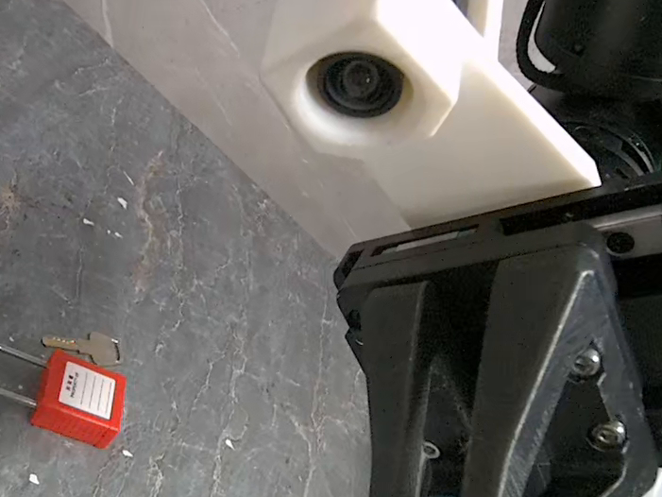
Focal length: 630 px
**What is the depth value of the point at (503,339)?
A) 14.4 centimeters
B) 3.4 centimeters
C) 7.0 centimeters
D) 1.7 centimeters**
A) 14.4 centimeters

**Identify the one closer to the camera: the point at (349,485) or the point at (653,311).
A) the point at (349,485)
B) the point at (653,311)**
B) the point at (653,311)

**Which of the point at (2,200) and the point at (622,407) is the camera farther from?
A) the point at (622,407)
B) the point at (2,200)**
B) the point at (2,200)

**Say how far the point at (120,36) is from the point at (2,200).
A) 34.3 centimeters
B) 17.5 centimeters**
A) 34.3 centimeters

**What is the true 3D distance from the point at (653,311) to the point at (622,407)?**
2.3 centimeters

